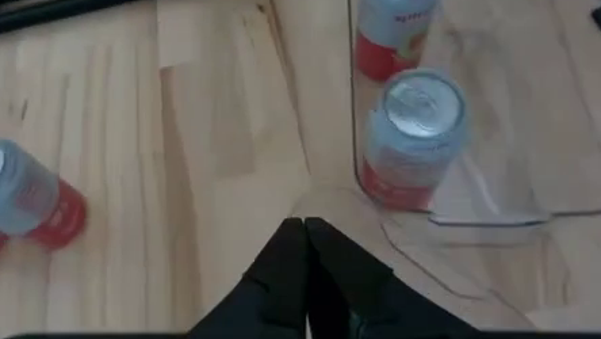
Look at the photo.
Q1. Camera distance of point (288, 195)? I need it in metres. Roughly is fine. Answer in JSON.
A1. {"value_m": 0.41}

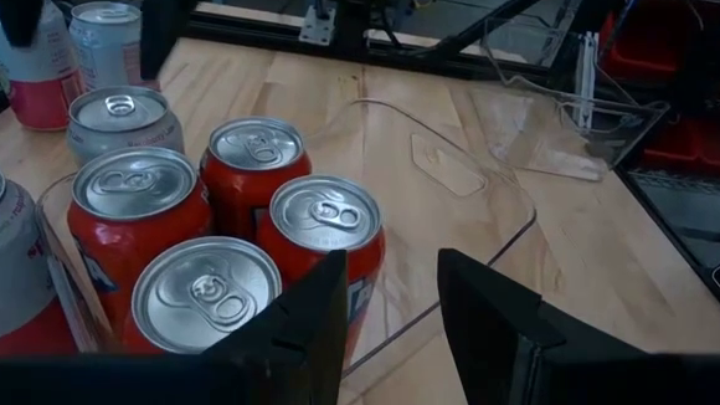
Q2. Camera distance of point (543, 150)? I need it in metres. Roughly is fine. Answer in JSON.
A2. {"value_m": 0.54}

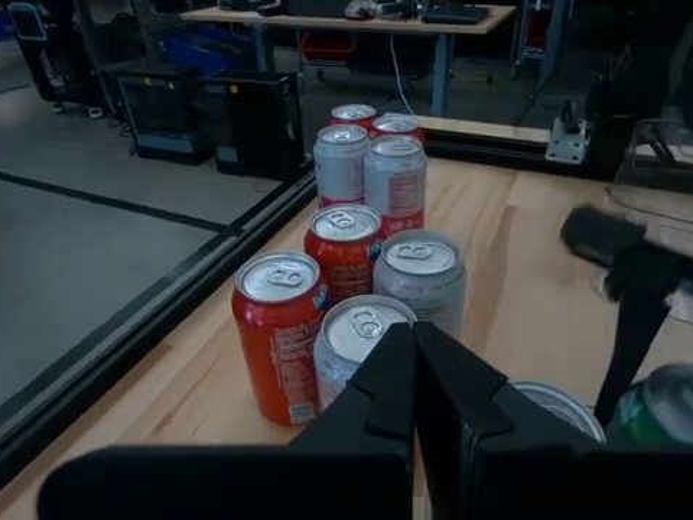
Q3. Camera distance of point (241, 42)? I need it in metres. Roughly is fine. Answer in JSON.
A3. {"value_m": 3.27}

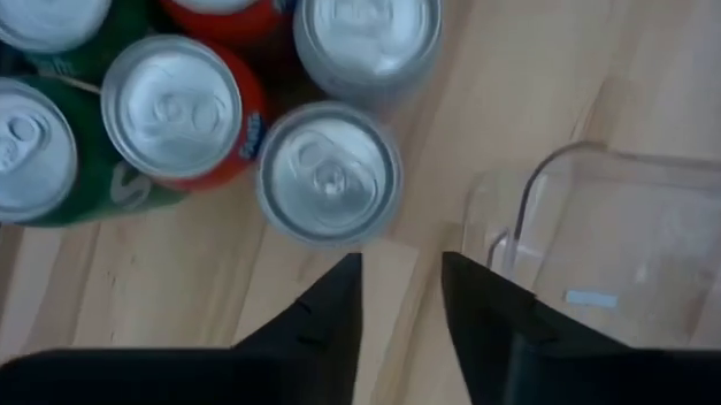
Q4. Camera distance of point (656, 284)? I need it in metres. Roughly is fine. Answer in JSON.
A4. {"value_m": 0.29}

